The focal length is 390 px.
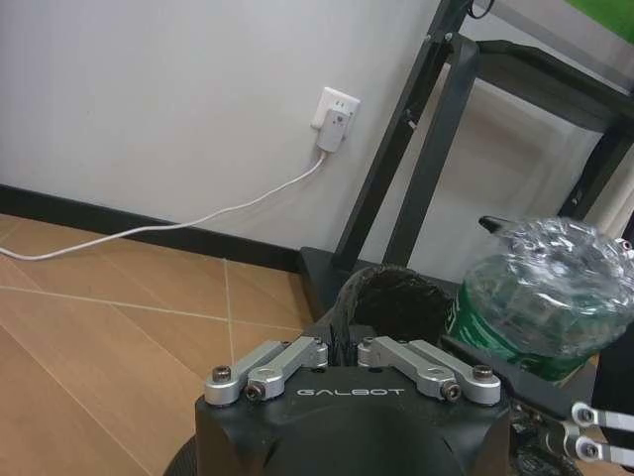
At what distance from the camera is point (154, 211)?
81.5 centimetres

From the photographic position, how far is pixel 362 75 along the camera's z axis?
31.20 inches

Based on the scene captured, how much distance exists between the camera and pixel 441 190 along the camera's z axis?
0.967 m

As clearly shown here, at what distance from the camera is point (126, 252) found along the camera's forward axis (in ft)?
2.552

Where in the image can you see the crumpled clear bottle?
(540,297)

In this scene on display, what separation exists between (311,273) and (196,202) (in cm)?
28.7

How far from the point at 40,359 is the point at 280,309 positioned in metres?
0.413

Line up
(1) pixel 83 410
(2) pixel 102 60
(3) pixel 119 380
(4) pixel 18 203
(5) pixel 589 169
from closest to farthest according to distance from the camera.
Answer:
(1) pixel 83 410
(3) pixel 119 380
(2) pixel 102 60
(4) pixel 18 203
(5) pixel 589 169

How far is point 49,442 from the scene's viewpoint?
408mm

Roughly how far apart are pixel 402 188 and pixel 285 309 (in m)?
0.402

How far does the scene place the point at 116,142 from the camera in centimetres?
73.7

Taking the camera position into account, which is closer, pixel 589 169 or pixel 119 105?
pixel 119 105

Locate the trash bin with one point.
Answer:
(389, 298)

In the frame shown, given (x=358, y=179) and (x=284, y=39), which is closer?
(x=284, y=39)

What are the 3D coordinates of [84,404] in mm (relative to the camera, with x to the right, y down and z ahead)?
(-280, 190, 460)

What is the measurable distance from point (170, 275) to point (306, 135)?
396 millimetres

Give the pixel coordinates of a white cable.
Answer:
[319,162]

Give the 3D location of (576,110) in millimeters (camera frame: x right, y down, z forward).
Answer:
(498, -261, 750)

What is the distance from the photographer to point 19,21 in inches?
24.49

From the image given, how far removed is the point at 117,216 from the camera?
79.4 centimetres
